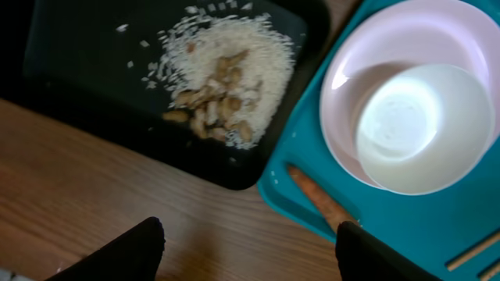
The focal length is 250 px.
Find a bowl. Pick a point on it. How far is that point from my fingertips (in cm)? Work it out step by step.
Where the fingertips would meet: at (248, 231), depth ≈ 9.5 cm
Bowl: at (426, 128), depth ≈ 27.0 cm
Forward = object depth - fingertip depth = 27.0 - 9.5 = 17.5 cm
Right of the fingertips ≈ 18.9 cm
Down from the fingertips ≈ -4.8 cm
Total distance = sqrt(forward^2 + right^2 + down^2) = sqrt(17.5^2 + 18.9^2 + (-4.8)^2) = 26.2 cm
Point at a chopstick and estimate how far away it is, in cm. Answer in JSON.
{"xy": [458, 261], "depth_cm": 31.3}
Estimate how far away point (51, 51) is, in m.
0.248
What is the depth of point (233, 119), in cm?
26.2
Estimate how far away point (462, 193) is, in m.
0.295
